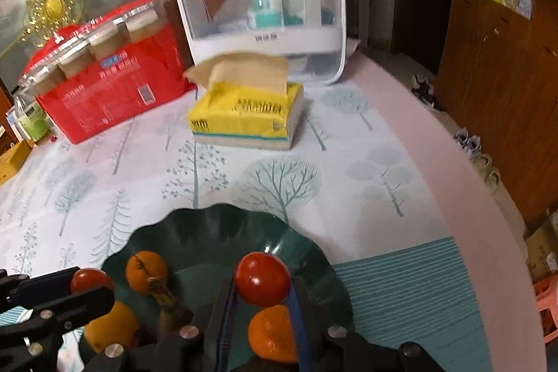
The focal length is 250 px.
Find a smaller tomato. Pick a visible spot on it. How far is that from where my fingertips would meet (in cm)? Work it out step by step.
Where the fingertips would meet: at (264, 287), depth ≈ 12.9 cm
Smaller tomato: at (261, 276), depth ≈ 10.7 cm
Ahead = object depth - fingertip depth = 10.7 - 12.9 = -2.2 cm
Right of the fingertips ≈ -0.1 cm
Down from the fingertips ≈ -1.1 cm
Straight-line distance = √(ahead² + right² + down²) = √((-2.2)² + (-0.1)² + (-1.1)²) = 2.5 cm
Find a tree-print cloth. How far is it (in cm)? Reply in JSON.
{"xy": [348, 186], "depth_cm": 25.9}
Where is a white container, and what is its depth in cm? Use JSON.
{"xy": [211, 26], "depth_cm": 31.3}
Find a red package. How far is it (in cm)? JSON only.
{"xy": [141, 76], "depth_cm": 34.7}
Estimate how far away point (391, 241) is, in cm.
21.7
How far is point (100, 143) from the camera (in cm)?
38.7
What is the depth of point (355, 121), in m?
0.319
